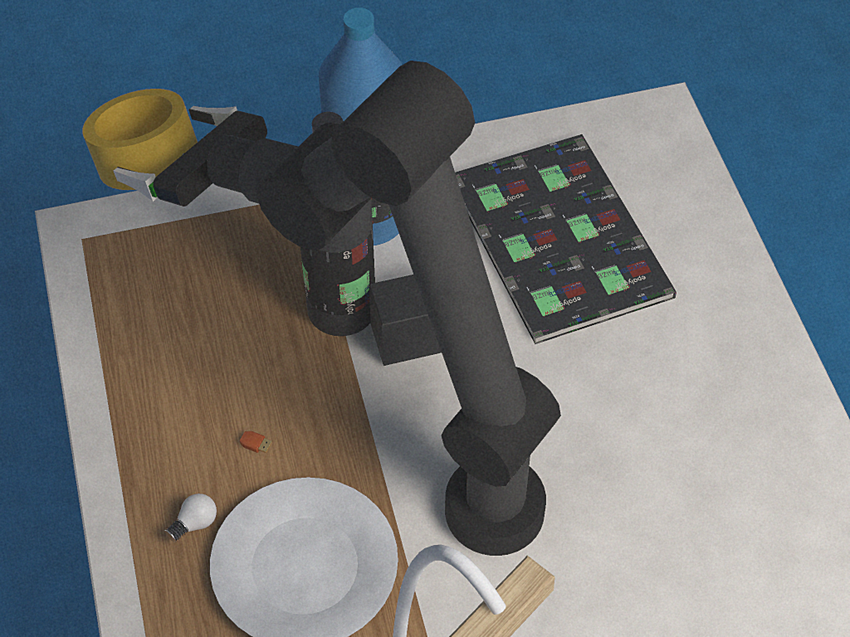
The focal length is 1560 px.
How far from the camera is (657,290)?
67.39 inches

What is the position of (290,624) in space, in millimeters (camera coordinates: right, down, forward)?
(-128, 293, 1488)

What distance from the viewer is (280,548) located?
1.541 metres

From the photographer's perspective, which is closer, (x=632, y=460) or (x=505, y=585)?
(x=505, y=585)

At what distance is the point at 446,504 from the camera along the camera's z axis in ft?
5.048

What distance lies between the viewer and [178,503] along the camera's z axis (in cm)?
157.5

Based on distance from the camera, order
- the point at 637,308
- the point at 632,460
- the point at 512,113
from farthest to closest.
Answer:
1. the point at 512,113
2. the point at 637,308
3. the point at 632,460

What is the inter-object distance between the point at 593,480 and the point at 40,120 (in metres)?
1.873

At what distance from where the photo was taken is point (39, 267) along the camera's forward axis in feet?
9.516

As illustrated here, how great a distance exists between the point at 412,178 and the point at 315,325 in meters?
0.560

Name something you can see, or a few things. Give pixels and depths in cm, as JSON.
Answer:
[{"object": "plate", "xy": [304, 560], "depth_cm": 153.4}, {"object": "bulb", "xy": [192, 516], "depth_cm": 153.2}]

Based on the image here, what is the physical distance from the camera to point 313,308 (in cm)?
167.0

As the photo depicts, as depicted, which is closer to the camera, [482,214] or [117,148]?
[117,148]

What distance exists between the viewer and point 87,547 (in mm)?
1548

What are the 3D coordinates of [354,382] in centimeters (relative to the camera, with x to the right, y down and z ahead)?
(-7.5, 6.9, 165.7)

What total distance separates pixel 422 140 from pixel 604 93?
2.052 m

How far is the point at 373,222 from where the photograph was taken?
1729mm

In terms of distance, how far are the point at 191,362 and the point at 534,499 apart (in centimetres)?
40.6
